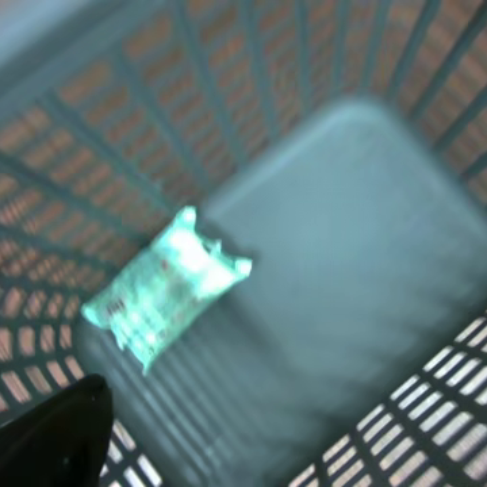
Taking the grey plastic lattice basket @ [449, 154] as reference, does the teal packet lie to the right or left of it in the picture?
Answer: left
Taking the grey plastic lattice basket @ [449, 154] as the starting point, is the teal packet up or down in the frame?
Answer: down
